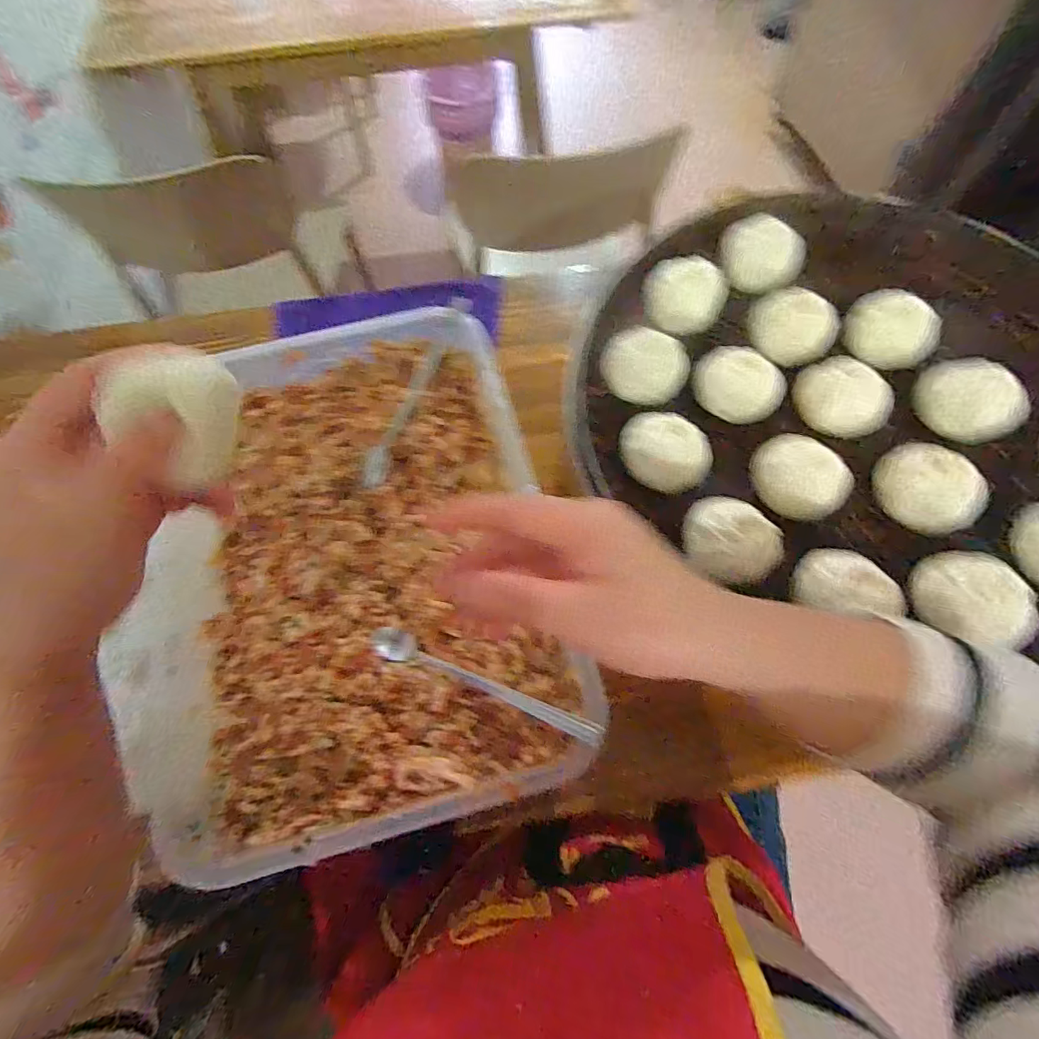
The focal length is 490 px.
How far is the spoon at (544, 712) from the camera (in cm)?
33.4
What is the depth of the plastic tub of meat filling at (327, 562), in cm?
36.7
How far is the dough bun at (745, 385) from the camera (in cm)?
43.3
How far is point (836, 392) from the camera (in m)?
0.406
